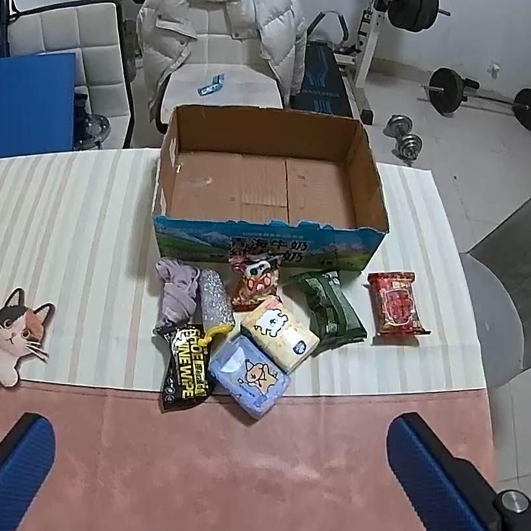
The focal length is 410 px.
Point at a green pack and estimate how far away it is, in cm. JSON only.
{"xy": [329, 305], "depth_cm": 54.1}
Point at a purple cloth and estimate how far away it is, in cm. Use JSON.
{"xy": [176, 294], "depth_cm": 54.2}
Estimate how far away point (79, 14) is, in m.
0.861
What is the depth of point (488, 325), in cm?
86.4
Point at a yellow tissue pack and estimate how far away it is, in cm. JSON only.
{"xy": [279, 331], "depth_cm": 51.7}
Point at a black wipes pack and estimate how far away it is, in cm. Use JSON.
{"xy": [187, 365], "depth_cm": 50.9}
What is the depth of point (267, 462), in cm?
47.4
